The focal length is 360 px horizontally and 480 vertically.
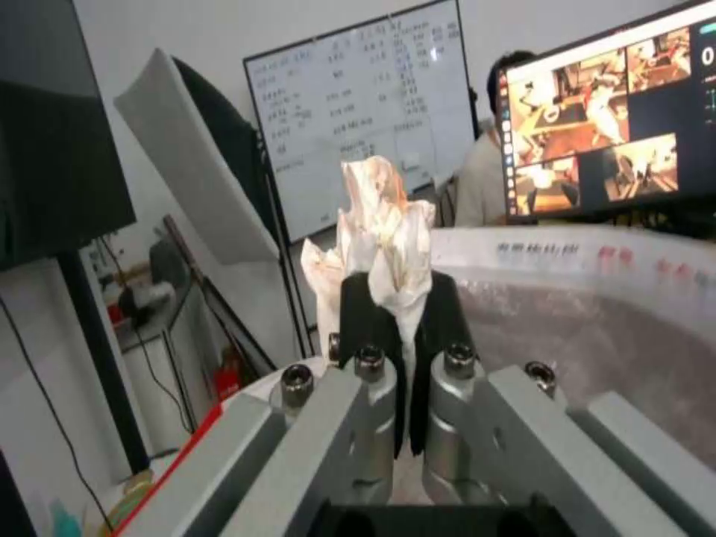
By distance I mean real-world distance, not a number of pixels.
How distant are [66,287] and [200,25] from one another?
1824 mm

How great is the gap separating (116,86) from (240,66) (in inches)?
31.11

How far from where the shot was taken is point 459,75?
111.26 inches

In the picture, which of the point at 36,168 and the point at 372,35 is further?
the point at 372,35

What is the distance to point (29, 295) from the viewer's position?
3.119 feet

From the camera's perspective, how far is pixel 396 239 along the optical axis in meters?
0.121

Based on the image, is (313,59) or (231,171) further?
(313,59)

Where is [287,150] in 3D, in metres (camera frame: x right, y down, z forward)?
(-0.503, -0.621, 2.516)

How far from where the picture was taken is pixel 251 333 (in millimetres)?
2780

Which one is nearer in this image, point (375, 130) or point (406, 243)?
point (406, 243)

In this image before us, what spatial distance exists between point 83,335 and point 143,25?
1.899m

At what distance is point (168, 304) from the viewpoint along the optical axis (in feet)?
6.402

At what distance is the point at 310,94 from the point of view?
2.483m

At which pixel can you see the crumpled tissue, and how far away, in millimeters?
(380, 224), 127 millimeters

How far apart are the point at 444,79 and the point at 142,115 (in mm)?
2146

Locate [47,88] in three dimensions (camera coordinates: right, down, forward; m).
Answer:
(-0.778, -0.338, 0.891)

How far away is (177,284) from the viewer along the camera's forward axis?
2.280 metres

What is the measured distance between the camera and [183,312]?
209.2 centimetres
